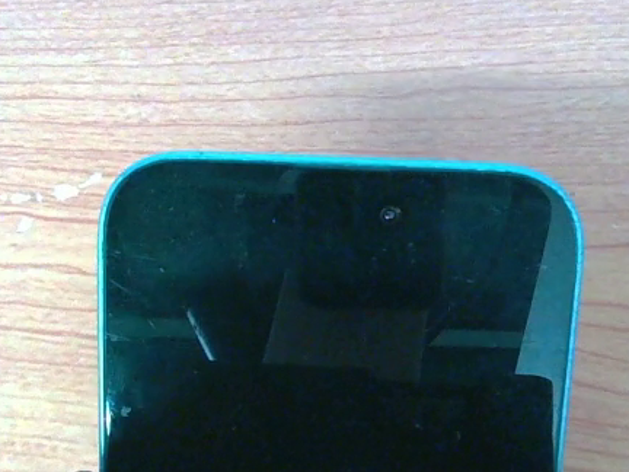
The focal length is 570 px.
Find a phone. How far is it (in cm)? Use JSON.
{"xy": [337, 337], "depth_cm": 8.5}
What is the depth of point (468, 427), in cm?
8.5
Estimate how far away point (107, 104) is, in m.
0.176
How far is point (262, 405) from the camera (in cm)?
8.6
